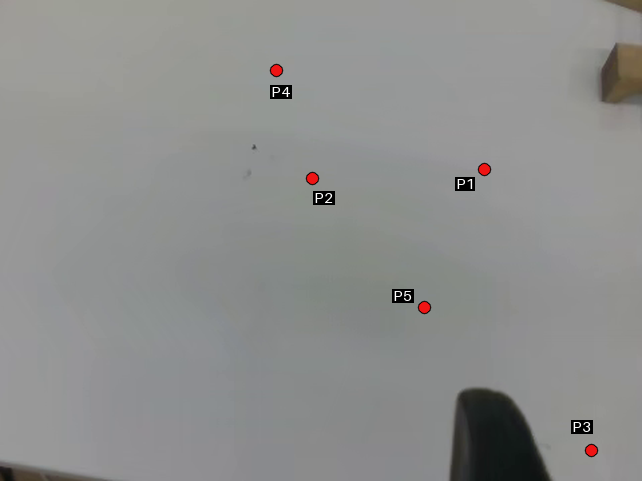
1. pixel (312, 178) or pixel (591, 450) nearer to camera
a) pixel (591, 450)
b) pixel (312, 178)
a) pixel (591, 450)
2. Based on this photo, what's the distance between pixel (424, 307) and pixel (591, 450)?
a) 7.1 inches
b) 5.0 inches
b) 5.0 inches
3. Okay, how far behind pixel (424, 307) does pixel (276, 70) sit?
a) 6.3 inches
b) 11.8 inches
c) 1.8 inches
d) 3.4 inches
d) 3.4 inches
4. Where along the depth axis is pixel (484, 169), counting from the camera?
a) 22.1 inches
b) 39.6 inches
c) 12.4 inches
a) 22.1 inches
